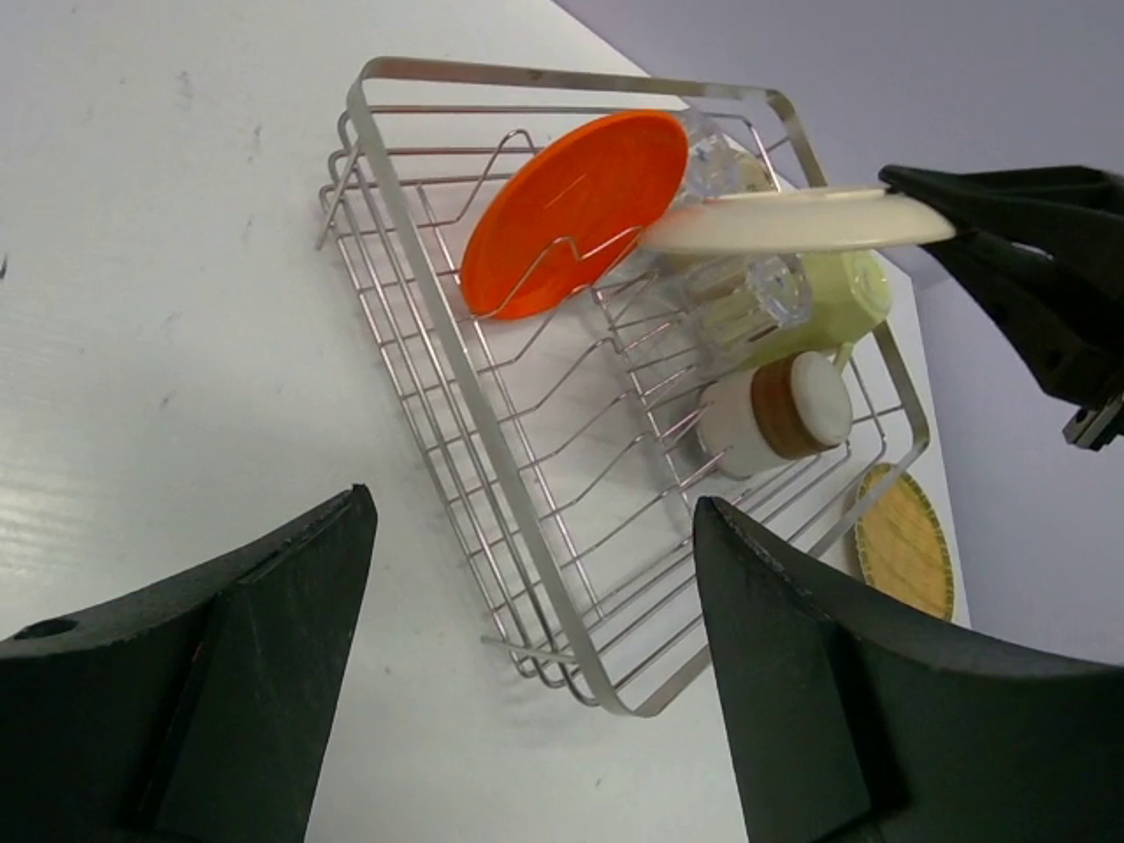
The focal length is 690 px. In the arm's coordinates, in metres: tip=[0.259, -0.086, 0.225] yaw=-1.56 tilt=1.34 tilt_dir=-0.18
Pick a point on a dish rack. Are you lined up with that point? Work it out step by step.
Dish rack: at (580, 79)
Spot straight below the gripper: (242, 606)
Gap right in the image ≈ 0.096 m
Gap up in the image ≈ 0.286 m
Image right, in the arm's axes = (cos(yaw), sin(yaw)) = (cos(-1.56), sin(-1.56)) = (0.011, -1.000)
Image up, in the arm's axes = (-sin(yaw), cos(yaw)) = (1.000, 0.011)
Move = gap right * image right + gap up * image up = 0.096 * (0.011, -1.000) + 0.286 * (1.000, 0.011) = (0.287, -0.093) m
Goal = tip + move = (0.259, -0.086) + (0.287, -0.093) = (0.546, -0.179) m
Length of the move = sqrt(0.287^2 + (-0.093)^2) = 0.302 m
Lined up (within 0.02 m)? 0.302 >= 0.02, so no
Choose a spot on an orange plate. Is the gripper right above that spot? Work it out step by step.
Orange plate: at (571, 211)
Spot straight below the gripper: (242, 606)
Gap right in the image ≈ 0.098 m
Gap up in the image ≈ 0.201 m
Image right, in the arm's axes = (cos(yaw), sin(yaw)) = (cos(-1.56), sin(-1.56)) = (0.011, -1.000)
Image up, in the arm's axes = (-sin(yaw), cos(yaw)) = (1.000, 0.011)
Move = gap right * image right + gap up * image up = 0.098 * (0.011, -1.000) + 0.201 * (1.000, 0.011) = (0.202, -0.096) m
Goal = tip + move = (0.259, -0.086) + (0.202, -0.096) = (0.461, -0.182) m
Length of the move = sqrt(0.202^2 + (-0.096)^2) = 0.224 m
Lined up (within 0.02 m)? 0.224 >= 0.02, so no
